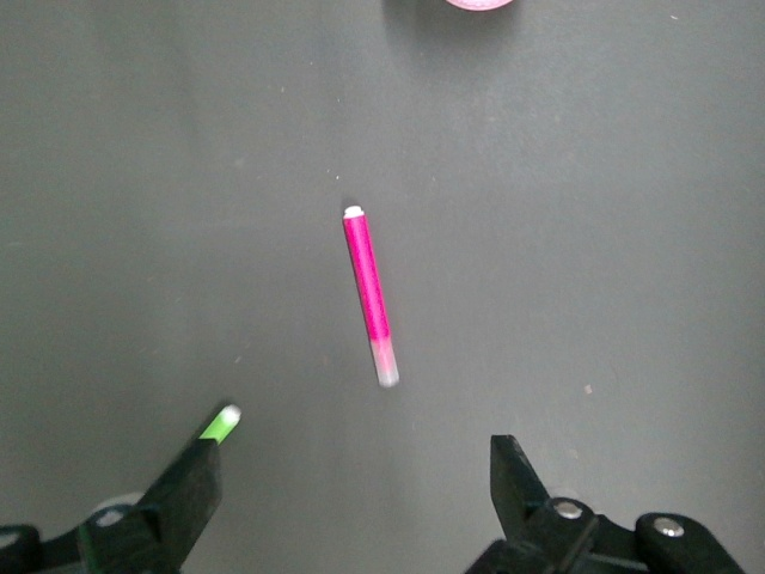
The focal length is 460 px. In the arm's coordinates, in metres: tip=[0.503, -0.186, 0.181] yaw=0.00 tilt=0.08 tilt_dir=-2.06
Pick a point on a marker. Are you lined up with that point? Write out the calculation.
Marker: at (354, 220)
Going straight down, the gripper lands at: (382, 336)
Gap right in the picture ≈ -0.017 m
Gap up in the picture ≈ 0.085 m
Picture right, in the arm's axes = (cos(yaw), sin(yaw)) = (cos(0.00), sin(0.00)) = (1.000, 0.000)
Picture up, in the arm's axes = (-sin(yaw), cos(yaw)) = (0.000, 1.000)
Move = gap right × picture right + gap up × picture up = -0.017 × (1.000, 0.000) + 0.085 × (0.000, 1.000) = (-0.017, 0.085) m
Target = tip + move = (0.503, -0.186) + (-0.017, 0.085) = (0.486, -0.101) m
Distance to move = √((-0.017)² + 0.085²) = 0.087 m
Lined up (within 0.02 m)? 0.087 ≥ 0.02, so no
